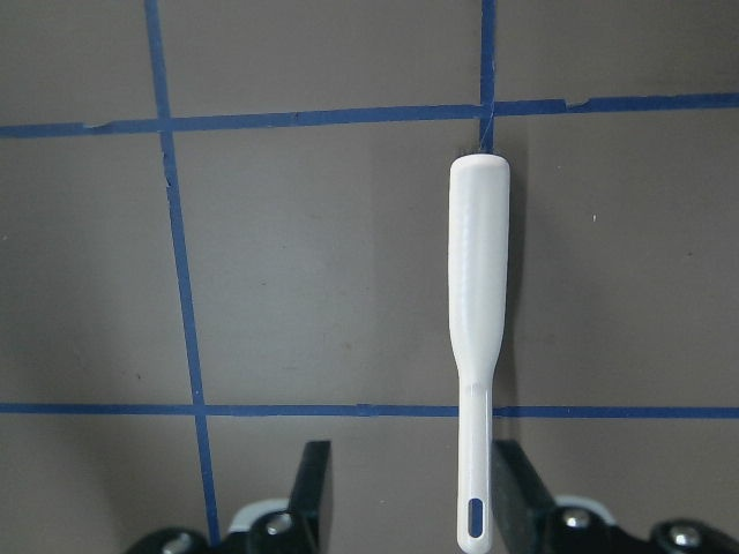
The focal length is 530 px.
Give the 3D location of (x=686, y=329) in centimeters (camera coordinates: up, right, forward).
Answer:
(-4.3, 23.9, 41.1)

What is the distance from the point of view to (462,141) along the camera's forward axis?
39.0 cm

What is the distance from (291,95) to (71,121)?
17.3 cm

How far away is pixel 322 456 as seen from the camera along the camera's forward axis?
0.144 meters

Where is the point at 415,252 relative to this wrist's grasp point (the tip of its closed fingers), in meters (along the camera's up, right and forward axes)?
(0.076, 0.019, 0.253)

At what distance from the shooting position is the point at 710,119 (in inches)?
14.73

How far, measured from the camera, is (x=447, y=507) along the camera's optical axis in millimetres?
465

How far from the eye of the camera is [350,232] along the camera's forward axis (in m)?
0.413

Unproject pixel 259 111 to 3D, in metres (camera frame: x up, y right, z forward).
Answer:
(0.120, -0.087, 0.394)

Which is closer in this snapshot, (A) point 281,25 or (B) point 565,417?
(A) point 281,25

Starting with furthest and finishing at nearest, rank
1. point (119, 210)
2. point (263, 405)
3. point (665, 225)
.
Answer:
1. point (263, 405)
2. point (119, 210)
3. point (665, 225)

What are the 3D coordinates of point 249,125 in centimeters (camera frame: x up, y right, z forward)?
(11.0, -9.4, 39.7)

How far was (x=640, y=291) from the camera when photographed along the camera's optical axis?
16.03 inches

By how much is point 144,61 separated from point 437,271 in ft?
0.871

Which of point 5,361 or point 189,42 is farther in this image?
point 5,361

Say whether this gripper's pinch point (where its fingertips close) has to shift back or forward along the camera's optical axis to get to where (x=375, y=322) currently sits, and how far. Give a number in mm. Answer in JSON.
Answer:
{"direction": "forward", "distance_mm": 270}

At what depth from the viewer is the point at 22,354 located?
46.4cm

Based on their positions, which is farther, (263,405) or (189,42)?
(263,405)

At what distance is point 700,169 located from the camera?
38.3 cm

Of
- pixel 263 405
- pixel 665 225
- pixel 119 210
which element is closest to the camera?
pixel 665 225

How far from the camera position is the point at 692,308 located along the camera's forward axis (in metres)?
0.407

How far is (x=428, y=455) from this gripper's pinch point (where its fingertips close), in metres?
0.311

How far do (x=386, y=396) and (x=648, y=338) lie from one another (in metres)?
0.212

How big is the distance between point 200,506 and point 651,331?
41.6 cm

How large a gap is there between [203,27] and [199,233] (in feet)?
0.497

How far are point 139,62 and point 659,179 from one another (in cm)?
38.8

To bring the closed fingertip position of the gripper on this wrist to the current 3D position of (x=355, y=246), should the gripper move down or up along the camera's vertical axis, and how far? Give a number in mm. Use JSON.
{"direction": "up", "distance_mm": 81}
